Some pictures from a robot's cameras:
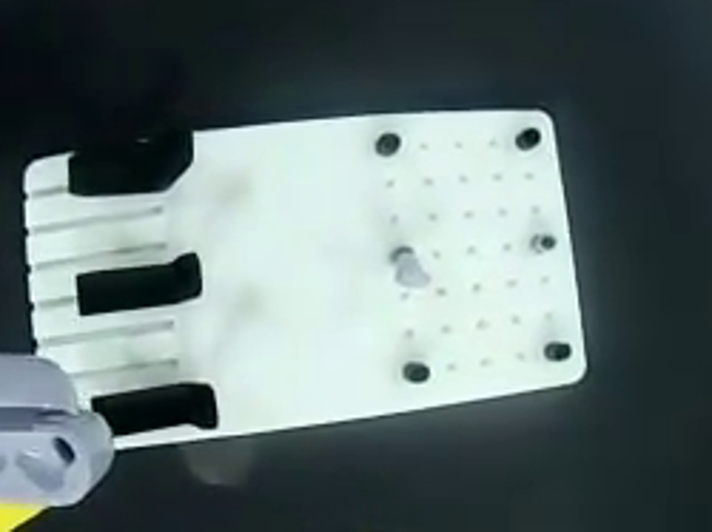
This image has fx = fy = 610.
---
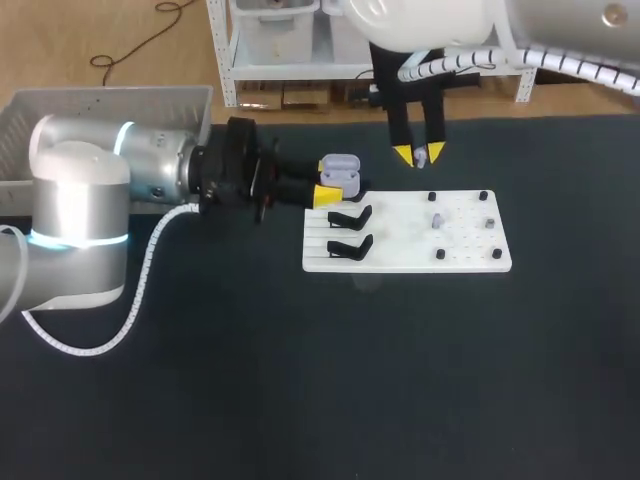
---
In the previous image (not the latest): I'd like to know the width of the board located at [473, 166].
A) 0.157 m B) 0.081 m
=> A
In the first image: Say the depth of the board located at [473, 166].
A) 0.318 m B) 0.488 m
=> A
